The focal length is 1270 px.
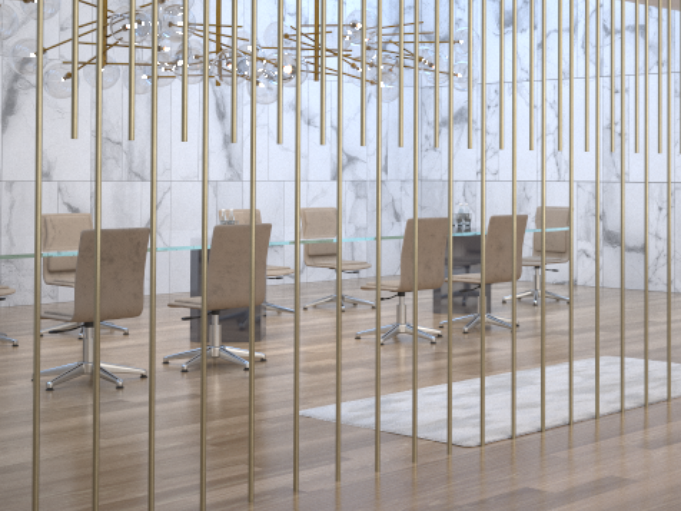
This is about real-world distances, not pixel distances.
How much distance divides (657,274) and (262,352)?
6.27 metres

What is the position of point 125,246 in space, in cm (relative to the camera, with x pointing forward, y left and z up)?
(821, 135, 6)

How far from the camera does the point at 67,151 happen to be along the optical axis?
530 inches

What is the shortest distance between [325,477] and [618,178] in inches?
381

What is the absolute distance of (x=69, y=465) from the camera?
19.9 ft

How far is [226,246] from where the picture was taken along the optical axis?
8.76 m

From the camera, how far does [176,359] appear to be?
9.36m

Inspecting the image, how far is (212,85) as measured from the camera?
14634 mm

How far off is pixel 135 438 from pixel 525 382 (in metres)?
2.61

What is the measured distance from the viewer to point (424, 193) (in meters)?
17.0

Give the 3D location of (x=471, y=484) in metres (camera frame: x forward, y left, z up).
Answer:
(5.56, -0.57, -0.99)

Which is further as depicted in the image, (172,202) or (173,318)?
(172,202)

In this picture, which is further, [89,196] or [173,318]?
[89,196]

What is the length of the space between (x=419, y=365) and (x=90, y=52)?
6.31 metres

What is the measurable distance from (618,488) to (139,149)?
9.48 meters

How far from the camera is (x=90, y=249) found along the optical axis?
806 centimetres

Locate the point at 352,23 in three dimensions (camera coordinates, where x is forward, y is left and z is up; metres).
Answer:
(10.42, -0.10, 1.91)

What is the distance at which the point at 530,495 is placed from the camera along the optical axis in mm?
5349

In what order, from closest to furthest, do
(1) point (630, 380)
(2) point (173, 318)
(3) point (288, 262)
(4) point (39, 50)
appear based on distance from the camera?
(4) point (39, 50) < (1) point (630, 380) < (2) point (173, 318) < (3) point (288, 262)

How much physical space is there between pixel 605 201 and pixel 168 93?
5.20m

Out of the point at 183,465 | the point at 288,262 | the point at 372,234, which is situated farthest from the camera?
the point at 288,262

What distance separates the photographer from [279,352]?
9.67 m

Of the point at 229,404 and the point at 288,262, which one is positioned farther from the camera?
the point at 288,262
